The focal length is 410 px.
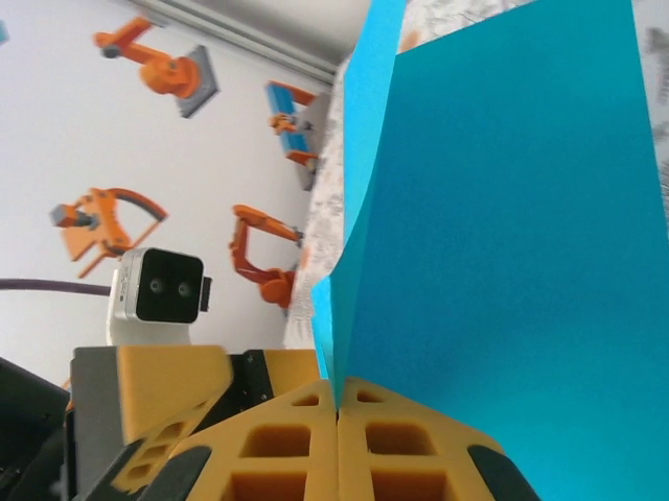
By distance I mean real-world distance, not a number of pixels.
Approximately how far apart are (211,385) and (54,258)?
0.570m

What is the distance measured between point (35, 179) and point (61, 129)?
8.0 cm

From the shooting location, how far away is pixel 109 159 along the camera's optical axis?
621 millimetres

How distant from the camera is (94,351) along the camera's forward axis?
0.159m

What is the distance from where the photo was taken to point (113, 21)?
24.51 inches

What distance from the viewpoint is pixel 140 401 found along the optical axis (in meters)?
0.140

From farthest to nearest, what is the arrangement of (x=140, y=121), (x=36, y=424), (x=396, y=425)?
(x=140, y=121), (x=36, y=424), (x=396, y=425)

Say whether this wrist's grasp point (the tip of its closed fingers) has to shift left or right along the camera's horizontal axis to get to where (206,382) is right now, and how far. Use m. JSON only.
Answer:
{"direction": "left", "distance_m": 0.047}

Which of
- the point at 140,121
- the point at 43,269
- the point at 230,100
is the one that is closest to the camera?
the point at 43,269

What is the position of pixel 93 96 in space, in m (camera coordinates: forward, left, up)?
(0.611, 0.362, 0.230)

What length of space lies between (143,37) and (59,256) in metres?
0.361

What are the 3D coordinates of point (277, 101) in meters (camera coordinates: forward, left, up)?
(0.735, 0.104, 0.265)

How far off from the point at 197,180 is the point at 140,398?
58.3 cm

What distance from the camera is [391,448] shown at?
0.074 meters

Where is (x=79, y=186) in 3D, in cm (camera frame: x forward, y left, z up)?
(60.3, 37.8, 9.4)

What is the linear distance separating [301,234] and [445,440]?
2.273 ft

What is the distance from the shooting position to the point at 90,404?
0.154 metres

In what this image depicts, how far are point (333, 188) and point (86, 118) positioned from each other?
383 millimetres

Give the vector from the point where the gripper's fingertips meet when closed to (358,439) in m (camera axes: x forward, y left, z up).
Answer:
(-0.028, -0.003, 0.004)

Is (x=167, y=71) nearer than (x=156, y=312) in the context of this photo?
No

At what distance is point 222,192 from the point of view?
2.274ft

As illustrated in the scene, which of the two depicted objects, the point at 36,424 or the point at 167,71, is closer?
the point at 36,424

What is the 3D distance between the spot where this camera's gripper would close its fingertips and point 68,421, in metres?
0.138

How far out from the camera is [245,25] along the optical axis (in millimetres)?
689

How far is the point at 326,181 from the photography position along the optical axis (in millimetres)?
634

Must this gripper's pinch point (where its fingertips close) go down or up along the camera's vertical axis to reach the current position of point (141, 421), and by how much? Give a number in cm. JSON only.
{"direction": "down", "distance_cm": 2.4}

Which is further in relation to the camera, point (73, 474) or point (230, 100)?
point (230, 100)
